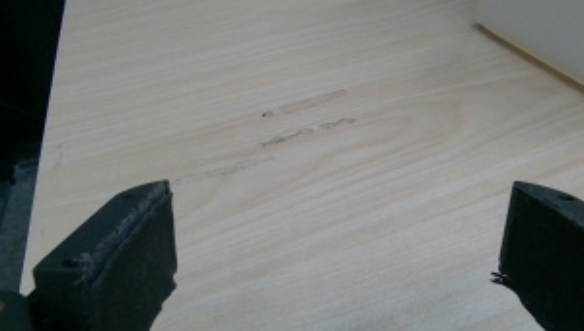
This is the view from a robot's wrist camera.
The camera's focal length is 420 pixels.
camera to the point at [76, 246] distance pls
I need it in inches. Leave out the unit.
2.7
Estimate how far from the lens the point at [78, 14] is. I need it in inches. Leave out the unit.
15.1
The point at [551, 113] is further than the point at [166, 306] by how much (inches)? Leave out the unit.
2.3
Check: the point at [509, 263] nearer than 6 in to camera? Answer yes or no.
Yes
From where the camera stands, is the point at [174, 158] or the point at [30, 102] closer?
point at [174, 158]
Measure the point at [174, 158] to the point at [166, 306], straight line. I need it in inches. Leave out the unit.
3.4
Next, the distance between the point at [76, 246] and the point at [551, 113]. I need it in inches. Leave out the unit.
9.1
